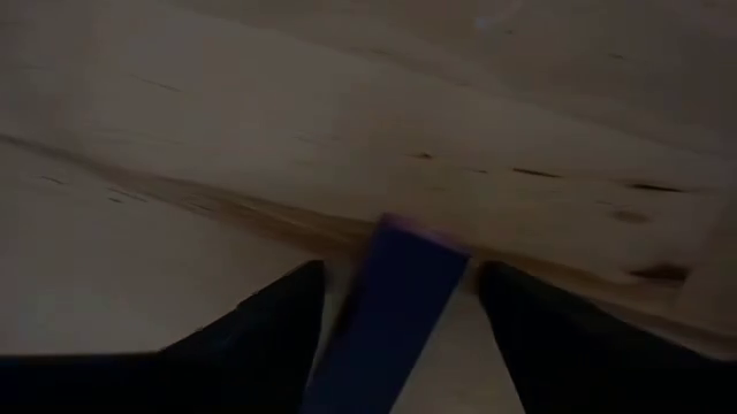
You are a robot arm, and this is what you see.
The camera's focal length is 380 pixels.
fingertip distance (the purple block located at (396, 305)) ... 0.016 meters
